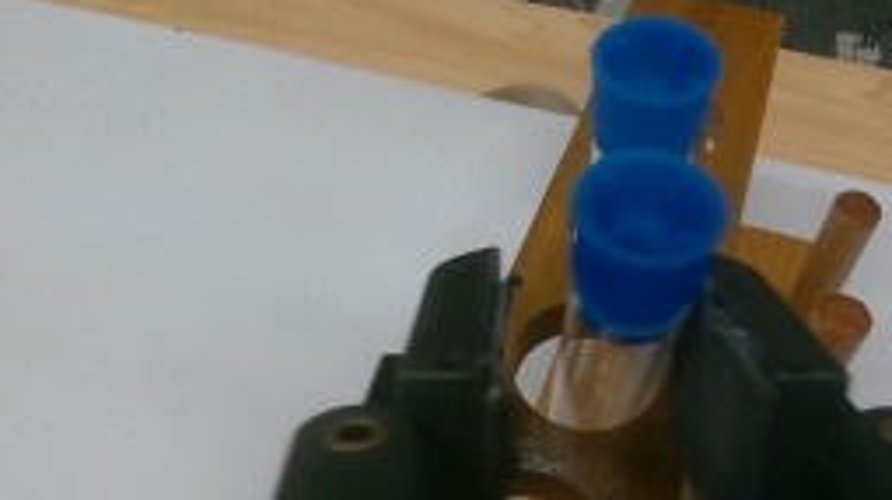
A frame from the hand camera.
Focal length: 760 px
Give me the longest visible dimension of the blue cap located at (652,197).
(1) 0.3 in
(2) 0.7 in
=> 2
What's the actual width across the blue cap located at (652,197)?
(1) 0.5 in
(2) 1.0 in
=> 1
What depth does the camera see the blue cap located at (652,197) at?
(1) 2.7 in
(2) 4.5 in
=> 1
